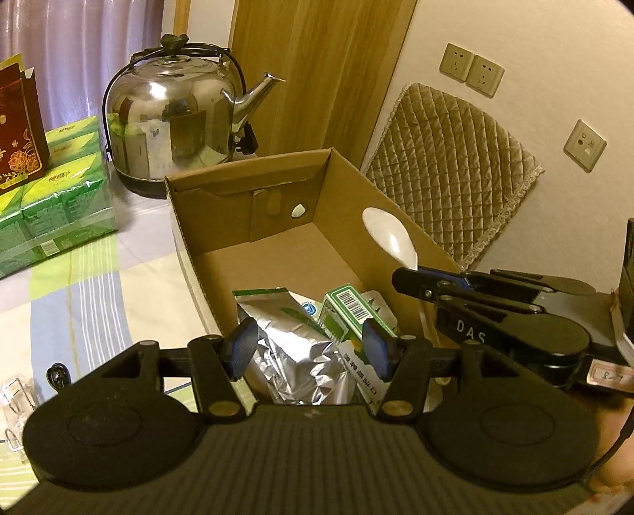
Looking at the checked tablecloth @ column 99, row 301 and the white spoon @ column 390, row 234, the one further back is the checked tablecloth.
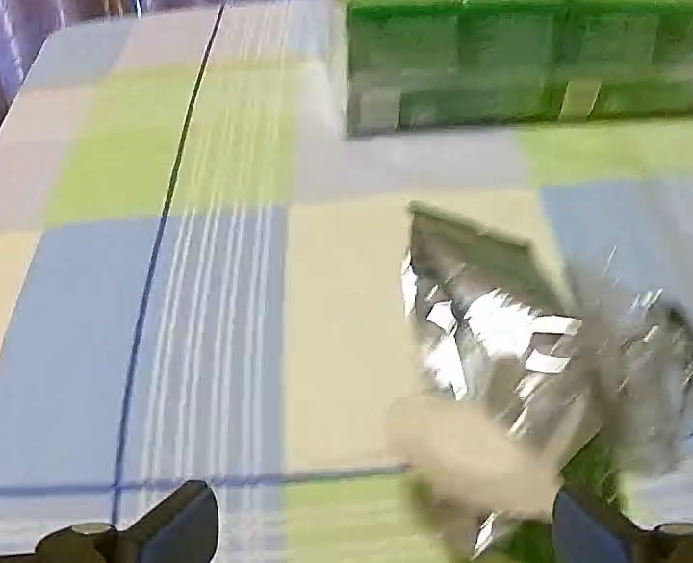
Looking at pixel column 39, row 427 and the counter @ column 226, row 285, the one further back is the counter @ column 226, row 285.
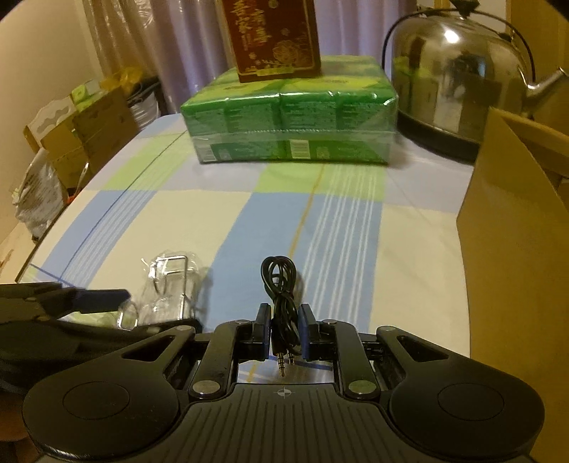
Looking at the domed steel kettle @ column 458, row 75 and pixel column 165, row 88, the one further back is pixel column 165, row 88.
